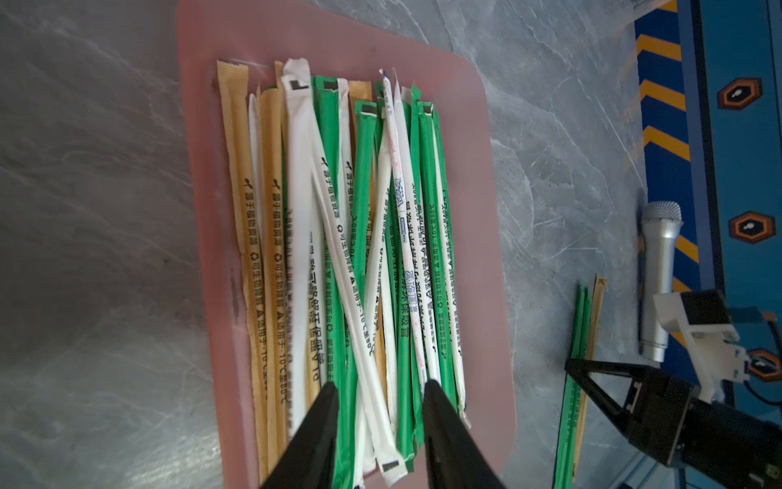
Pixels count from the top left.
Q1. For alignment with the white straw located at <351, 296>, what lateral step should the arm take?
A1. Maybe 0.8 inches left.

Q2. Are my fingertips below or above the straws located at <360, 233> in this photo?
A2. In the photo, the fingertips are below the straws located at <360, 233>.

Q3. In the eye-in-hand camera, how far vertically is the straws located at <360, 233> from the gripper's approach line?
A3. About 0.5 inches up.

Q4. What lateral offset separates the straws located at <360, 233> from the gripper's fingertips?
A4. Around 0.6 inches left.

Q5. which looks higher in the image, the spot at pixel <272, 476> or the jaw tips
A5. In the image, the jaw tips appear higher than the spot at pixel <272, 476>.

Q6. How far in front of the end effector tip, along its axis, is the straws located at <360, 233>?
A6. About 3.7 inches.

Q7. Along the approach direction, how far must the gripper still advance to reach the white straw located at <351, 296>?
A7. 2.7 inches along the approach axis.

